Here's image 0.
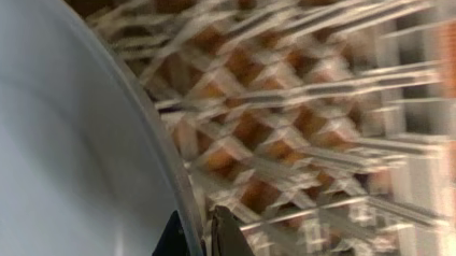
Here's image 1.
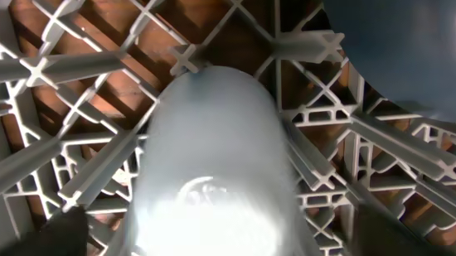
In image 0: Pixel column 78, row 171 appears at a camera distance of 122 millimetres.
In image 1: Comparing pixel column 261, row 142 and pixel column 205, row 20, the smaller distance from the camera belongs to pixel column 261, row 142.
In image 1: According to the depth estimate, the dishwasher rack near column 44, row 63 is 93 millimetres from the camera.
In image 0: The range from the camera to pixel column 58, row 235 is 127 millimetres.
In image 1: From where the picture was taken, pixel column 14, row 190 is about 191 millimetres away.
